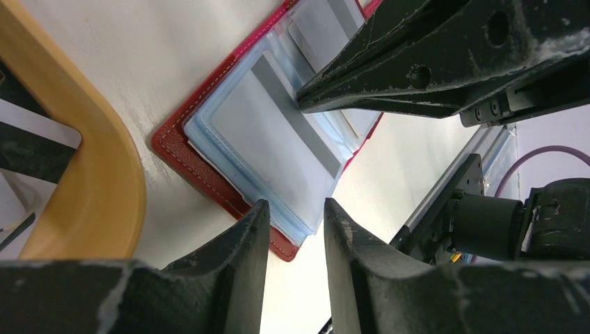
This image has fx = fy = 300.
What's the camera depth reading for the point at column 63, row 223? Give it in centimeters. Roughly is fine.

10

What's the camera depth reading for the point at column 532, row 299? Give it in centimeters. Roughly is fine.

3

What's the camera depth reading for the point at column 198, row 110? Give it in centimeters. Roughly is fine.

13

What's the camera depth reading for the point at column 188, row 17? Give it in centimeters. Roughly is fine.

13

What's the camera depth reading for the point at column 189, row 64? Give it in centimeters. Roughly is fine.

13

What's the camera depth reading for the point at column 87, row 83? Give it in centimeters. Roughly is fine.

7

